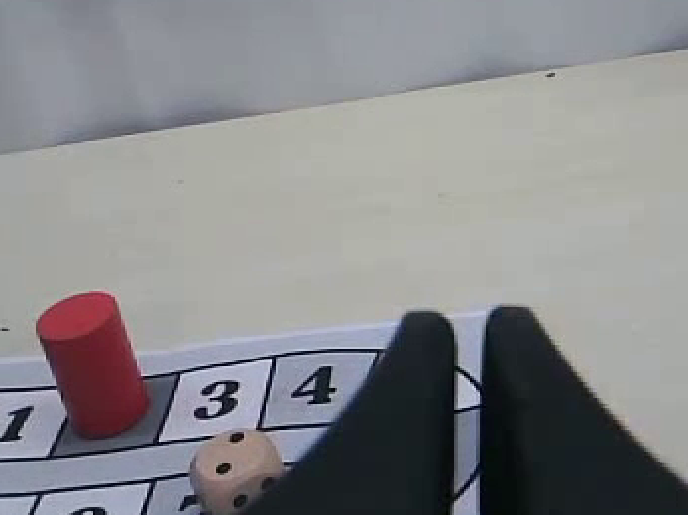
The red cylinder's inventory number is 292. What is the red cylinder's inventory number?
292

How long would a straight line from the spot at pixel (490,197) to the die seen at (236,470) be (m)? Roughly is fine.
0.26 m

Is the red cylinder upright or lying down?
upright

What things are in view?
A red cylinder, a wooden die, a numbered game sheet, a pale tabletop and dark gripper fingers.

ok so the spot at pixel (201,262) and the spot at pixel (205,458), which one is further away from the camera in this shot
The spot at pixel (201,262)

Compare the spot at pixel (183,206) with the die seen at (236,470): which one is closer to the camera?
The die seen at (236,470)

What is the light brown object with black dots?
a die

